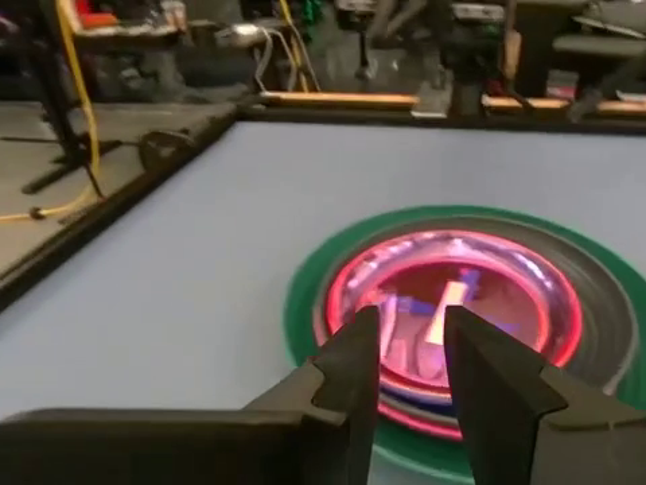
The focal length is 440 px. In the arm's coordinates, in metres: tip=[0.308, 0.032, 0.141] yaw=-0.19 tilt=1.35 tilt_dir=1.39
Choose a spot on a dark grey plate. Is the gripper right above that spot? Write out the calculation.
Dark grey plate: at (603, 330)
Where the gripper would land: below the image
Offset right in the image ≈ 0.130 m
Offset up in the image ≈ 0.113 m
Image right, in the arm's axes = (cos(yaw), sin(yaw)) = (cos(-0.19), sin(-0.19)) = (0.982, -0.189)
Image up, in the arm's axes = (-sin(yaw), cos(yaw)) = (0.189, 0.982)
Move = offset right × image right + offset up × image up = 0.130 × (0.982, -0.189) + 0.113 × (0.189, 0.982) = (0.149, 0.086) m
New position = tip + move = (0.308, 0.032) + (0.149, 0.086) = (0.457, 0.118) m
Length of the move = √(0.149² + 0.086²) = 0.172 m
Lined up (within 0.02 m)? 0.172 ≥ 0.02, so no
